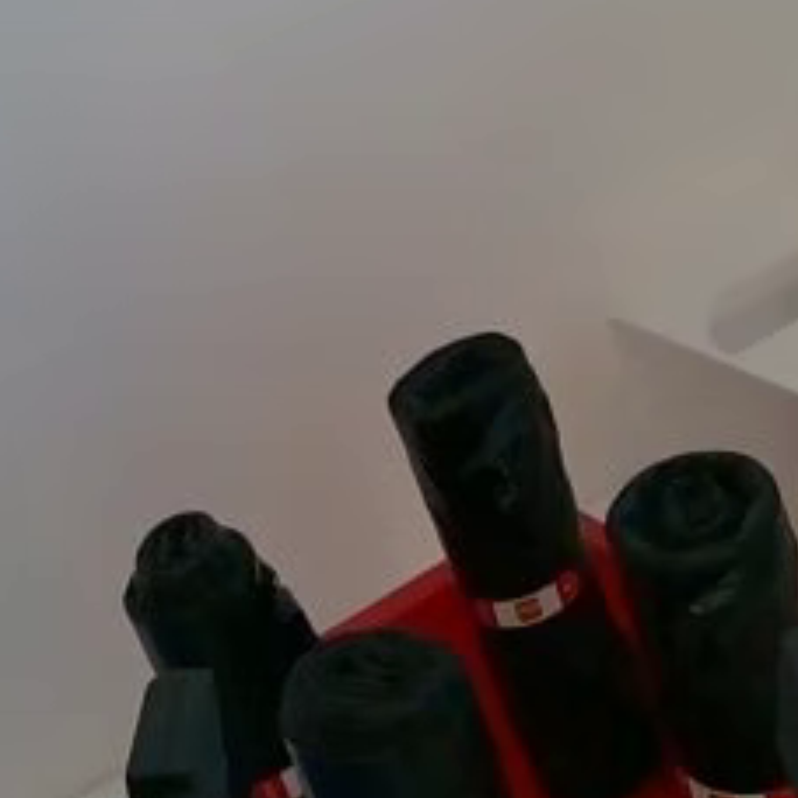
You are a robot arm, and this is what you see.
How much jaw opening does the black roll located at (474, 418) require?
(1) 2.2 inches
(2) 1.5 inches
2

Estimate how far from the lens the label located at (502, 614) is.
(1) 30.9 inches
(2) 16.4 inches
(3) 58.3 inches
2

